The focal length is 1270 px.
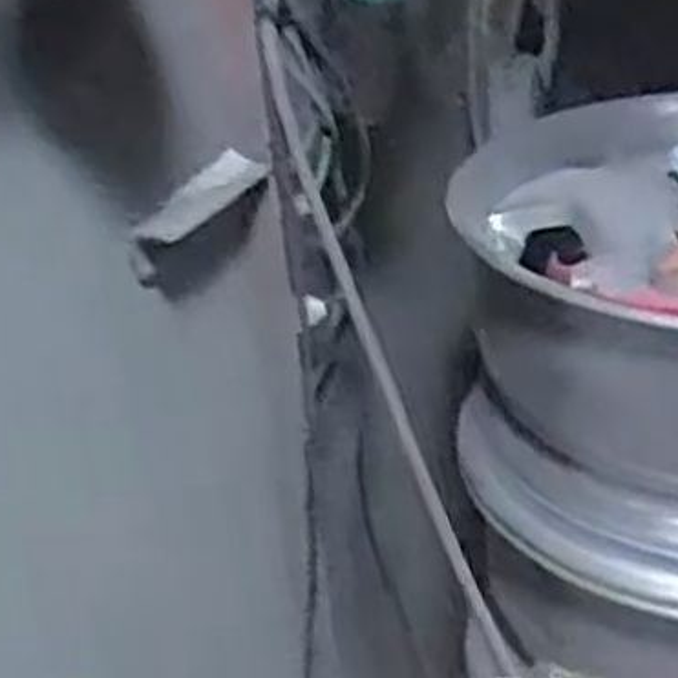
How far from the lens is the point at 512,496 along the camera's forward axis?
0.90 m

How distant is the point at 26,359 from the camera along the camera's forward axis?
25.52 inches

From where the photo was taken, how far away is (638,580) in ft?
2.78

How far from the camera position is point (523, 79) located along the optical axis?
4.137ft

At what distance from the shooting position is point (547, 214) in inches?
38.40

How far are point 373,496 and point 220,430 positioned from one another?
35.8cm

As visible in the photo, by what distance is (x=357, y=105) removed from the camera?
903 millimetres

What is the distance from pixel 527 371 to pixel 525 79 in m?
0.50

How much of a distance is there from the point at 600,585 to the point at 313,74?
398 mm

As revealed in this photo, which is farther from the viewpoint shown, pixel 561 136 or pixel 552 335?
pixel 561 136

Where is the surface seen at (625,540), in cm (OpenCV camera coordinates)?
(19.4, 13.6, 84.9)

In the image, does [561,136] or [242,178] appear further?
[561,136]

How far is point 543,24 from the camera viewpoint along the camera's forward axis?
1.27 m

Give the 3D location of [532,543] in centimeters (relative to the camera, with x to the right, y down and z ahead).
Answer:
(13.8, 14.6, 89.9)

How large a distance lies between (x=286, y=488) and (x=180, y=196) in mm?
241

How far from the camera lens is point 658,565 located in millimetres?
836

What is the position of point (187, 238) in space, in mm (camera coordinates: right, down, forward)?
(-84, -57, 732)

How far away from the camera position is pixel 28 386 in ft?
2.13

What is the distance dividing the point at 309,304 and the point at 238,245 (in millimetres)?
123

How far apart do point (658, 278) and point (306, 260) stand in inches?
9.44
